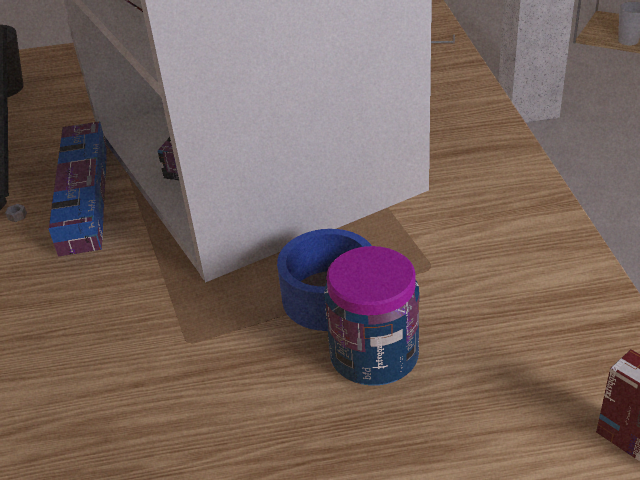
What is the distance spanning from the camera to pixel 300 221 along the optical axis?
852 millimetres

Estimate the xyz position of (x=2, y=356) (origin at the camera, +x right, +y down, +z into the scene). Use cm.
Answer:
(-29.7, 10.9, 77.0)

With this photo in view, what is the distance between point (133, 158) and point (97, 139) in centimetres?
4.8

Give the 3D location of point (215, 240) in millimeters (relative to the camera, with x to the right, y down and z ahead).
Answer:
(-103, 0, 808)

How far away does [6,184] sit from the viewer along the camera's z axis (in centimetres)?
96.0

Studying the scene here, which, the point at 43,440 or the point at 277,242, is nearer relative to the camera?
the point at 43,440

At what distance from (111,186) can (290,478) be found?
475mm

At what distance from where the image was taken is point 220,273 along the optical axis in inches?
32.85

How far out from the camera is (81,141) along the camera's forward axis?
38.93 inches

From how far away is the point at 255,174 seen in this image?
790 millimetres

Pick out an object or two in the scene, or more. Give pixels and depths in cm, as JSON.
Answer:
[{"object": "jar", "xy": [372, 315], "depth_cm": 65.7}, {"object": "box", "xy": [79, 190], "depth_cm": 90.7}]

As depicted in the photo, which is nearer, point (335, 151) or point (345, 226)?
point (335, 151)

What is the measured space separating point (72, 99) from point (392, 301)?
69.4cm

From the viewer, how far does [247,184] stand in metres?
0.79

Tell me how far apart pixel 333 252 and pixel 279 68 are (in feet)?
0.62

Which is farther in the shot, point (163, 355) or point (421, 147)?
point (421, 147)

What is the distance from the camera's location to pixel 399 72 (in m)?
0.81

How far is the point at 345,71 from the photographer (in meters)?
0.78
